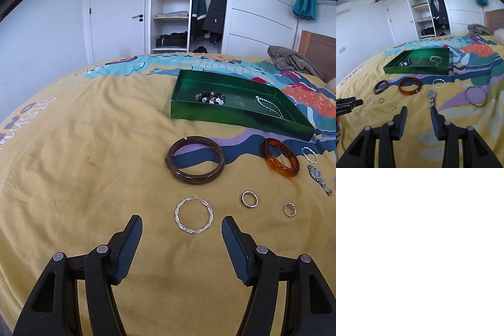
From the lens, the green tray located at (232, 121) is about 25.0 cm away.
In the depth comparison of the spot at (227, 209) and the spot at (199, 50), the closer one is the spot at (227, 209).
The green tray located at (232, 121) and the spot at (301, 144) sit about 15.4 cm from each other.
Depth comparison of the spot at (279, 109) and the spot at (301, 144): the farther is the spot at (279, 109).
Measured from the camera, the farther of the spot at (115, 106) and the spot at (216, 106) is the spot at (115, 106).
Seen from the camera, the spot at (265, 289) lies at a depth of 4.0 cm.
